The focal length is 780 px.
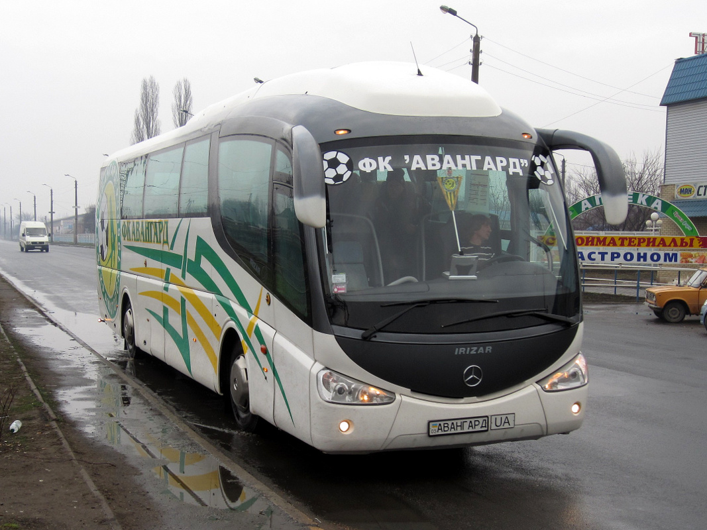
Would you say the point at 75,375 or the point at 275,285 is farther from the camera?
the point at 75,375

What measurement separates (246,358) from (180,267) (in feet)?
7.68

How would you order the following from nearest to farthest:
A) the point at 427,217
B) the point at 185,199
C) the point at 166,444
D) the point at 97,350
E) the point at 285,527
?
1. the point at 285,527
2. the point at 427,217
3. the point at 166,444
4. the point at 185,199
5. the point at 97,350

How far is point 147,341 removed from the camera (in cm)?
1034

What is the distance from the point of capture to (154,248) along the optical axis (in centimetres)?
984

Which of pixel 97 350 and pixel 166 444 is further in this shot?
pixel 97 350

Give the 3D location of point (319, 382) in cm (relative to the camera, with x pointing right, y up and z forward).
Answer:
(-23, -79, 525)

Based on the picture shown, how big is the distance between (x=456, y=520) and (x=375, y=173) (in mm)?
2419

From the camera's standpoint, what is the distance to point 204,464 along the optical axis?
6.04 m

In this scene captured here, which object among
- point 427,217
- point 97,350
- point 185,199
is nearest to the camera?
point 427,217

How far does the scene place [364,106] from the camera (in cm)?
583

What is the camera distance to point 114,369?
10344 millimetres

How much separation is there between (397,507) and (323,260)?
5.69 feet

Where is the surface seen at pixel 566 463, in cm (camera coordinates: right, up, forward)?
(172, -160, 627)

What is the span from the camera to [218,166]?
25.1 ft

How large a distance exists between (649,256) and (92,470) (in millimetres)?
21260

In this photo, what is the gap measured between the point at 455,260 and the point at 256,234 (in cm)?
181

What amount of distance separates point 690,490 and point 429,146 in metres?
3.13

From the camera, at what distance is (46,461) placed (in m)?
5.74

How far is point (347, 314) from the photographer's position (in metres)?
5.27

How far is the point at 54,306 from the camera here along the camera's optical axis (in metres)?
19.5

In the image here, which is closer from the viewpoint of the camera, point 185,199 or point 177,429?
point 177,429

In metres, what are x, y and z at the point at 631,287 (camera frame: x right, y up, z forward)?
(9.65, -0.77, 26.92)
